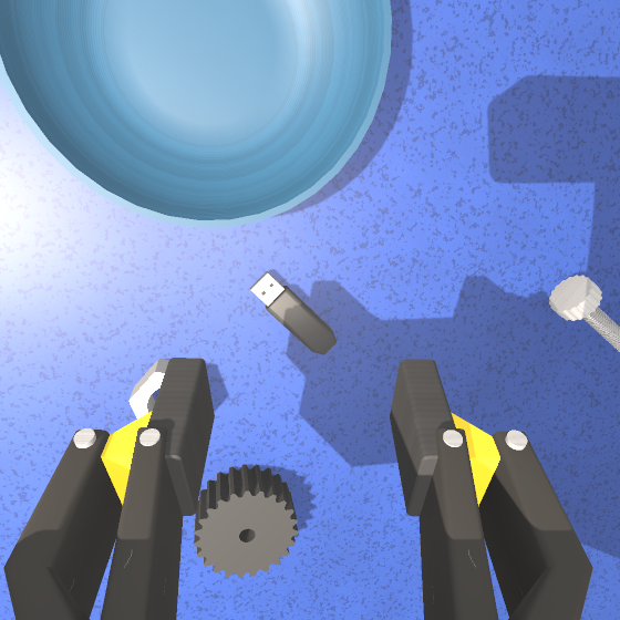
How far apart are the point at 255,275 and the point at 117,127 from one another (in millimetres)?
86

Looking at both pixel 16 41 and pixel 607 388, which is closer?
pixel 16 41

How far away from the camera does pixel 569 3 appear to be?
0.724ft

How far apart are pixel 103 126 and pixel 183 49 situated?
0.046m

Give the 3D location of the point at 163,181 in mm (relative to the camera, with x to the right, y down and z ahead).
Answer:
(-61, -54, 191)

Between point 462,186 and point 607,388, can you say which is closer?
point 462,186

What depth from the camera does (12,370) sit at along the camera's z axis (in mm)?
215

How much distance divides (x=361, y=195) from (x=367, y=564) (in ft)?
0.739

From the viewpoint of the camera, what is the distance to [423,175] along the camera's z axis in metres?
0.229

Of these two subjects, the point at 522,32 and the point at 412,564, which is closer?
the point at 522,32

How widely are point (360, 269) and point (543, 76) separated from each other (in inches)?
5.14

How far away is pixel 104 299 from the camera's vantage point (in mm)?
215

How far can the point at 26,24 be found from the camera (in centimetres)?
16.4

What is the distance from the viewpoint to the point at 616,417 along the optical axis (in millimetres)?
298

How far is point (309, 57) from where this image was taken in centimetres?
19.8

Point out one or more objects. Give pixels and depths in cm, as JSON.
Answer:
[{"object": "bolt", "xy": [584, 303], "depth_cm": 24.1}, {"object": "plug", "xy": [295, 314], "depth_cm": 22.4}, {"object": "bowl", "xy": [197, 97], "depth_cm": 19.6}, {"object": "gear", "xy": [245, 522], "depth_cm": 23.5}]

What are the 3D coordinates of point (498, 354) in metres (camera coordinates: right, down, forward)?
(0.109, 0.026, 0.266)

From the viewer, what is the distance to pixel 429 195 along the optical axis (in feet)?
0.762
